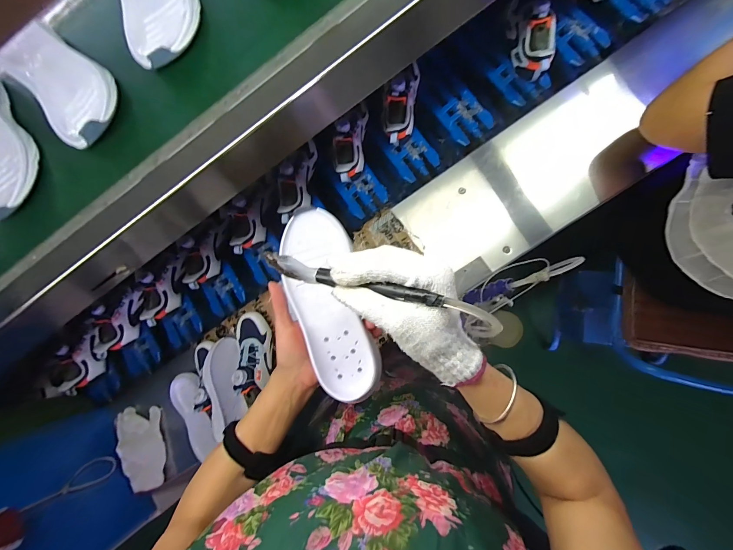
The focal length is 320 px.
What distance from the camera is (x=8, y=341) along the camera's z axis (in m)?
0.426

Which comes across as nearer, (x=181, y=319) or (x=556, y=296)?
(x=181, y=319)

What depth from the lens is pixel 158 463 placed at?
0.748 meters

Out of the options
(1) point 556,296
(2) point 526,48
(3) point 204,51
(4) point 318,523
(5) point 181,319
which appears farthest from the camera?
(1) point 556,296

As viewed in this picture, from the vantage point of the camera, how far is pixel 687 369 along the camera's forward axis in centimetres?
107.3

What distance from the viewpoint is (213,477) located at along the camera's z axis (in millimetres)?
383

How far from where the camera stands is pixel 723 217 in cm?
55.1

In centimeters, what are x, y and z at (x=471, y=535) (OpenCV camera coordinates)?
(7.5, 18.7, 23.1)

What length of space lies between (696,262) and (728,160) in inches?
7.88

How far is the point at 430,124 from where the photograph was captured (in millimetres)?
901

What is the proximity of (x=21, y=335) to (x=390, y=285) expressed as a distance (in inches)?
20.52

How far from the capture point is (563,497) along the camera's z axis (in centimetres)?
30.3

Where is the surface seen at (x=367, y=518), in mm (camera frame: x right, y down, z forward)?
(1, 178, 234)

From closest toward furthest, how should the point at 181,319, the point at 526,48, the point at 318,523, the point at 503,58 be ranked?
the point at 318,523 < the point at 526,48 < the point at 503,58 < the point at 181,319

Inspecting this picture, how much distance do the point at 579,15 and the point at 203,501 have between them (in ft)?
3.549

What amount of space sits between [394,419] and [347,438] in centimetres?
7.0

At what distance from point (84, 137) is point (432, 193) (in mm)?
557

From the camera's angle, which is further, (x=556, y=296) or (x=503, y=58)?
(x=556, y=296)

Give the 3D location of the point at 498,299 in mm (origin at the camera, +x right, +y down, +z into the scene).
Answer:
(276, 52, 670)

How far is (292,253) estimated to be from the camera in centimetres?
39.4

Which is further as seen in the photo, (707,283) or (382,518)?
(707,283)

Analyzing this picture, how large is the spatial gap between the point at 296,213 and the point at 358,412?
0.969ft

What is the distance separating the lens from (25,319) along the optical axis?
419mm
